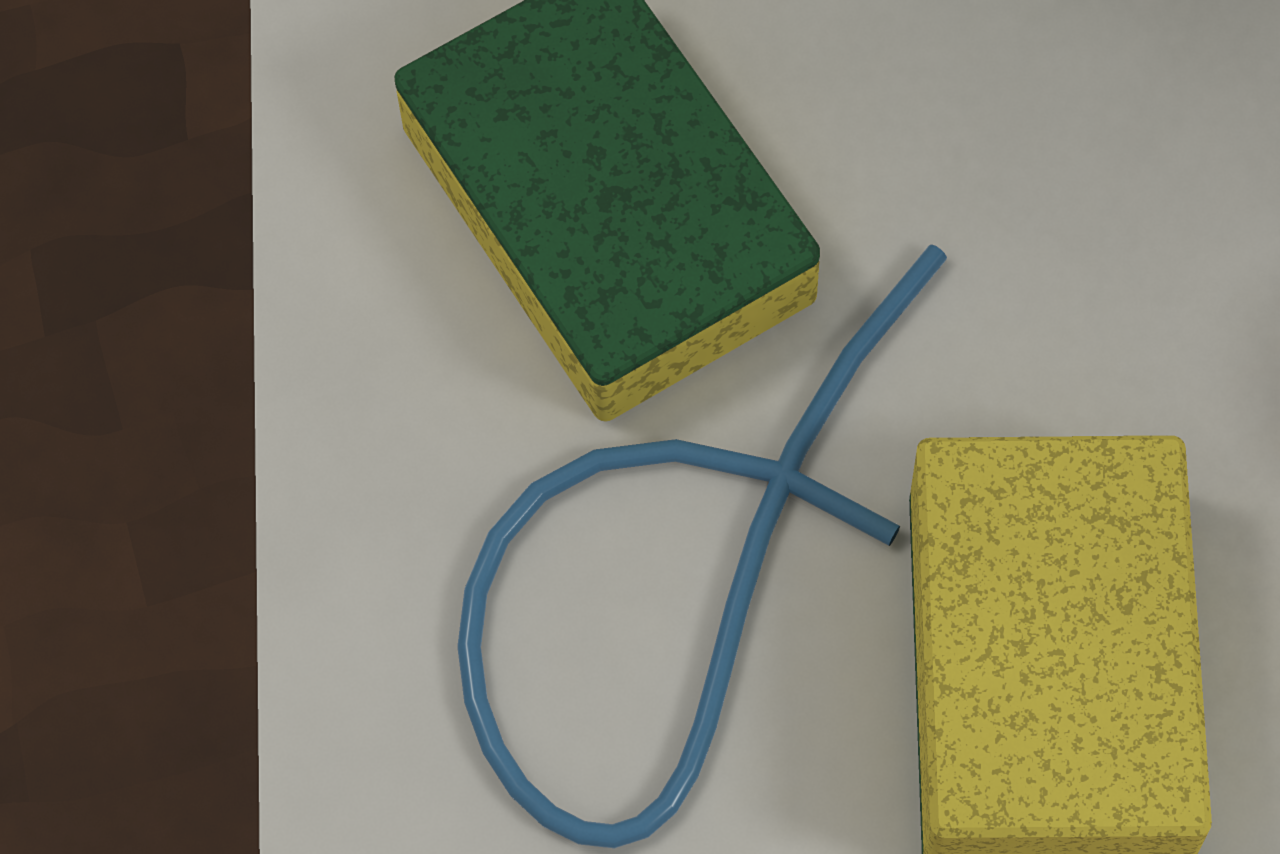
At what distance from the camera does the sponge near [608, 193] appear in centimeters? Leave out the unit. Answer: 91.5
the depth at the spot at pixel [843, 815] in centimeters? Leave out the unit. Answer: 88.0
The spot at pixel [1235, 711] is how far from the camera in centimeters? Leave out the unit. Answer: 88.9
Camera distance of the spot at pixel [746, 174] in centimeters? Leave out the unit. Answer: 91.6
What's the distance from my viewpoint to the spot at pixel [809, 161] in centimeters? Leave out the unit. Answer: 95.3
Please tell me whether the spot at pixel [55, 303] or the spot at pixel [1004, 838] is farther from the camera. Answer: spot at pixel [55, 303]
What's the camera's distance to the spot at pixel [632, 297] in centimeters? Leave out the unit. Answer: 90.3
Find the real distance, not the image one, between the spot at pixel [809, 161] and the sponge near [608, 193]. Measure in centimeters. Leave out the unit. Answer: 6.9
